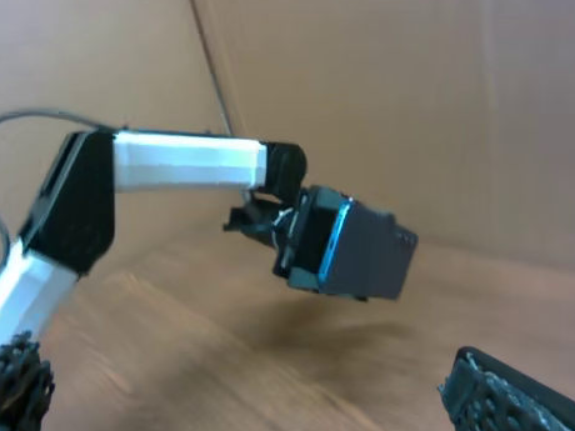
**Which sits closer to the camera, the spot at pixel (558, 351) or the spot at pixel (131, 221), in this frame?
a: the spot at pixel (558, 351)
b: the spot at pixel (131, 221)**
a

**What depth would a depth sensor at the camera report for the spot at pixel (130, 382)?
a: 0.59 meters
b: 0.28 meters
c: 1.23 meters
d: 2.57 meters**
a

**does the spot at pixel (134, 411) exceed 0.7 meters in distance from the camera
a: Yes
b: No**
b

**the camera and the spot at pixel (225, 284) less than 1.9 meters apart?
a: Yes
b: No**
a

